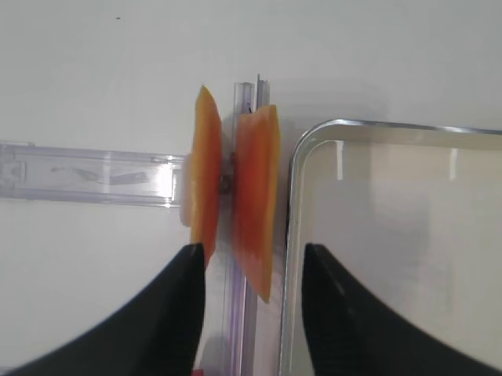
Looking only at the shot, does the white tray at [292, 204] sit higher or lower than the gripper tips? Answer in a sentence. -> The white tray at [292, 204] is higher in the shot.
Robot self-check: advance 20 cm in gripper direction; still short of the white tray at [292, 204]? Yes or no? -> No.
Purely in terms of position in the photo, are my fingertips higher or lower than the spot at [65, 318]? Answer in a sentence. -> In the photo, the fingertips appear higher than the spot at [65, 318].
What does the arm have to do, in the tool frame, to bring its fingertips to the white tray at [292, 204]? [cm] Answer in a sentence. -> Go 2.7 cm right, 4.1 cm down and 12.2 cm forward.
